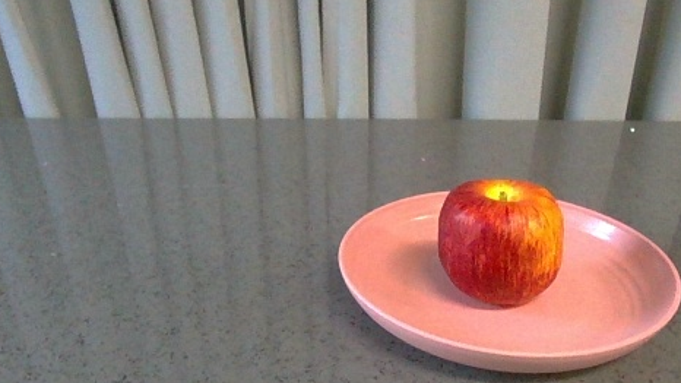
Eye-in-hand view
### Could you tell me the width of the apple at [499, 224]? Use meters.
About 0.07 meters

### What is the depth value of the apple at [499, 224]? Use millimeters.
About 296 millimeters

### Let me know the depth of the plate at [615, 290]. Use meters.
About 0.34 meters

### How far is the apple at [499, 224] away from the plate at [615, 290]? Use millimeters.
About 97 millimeters

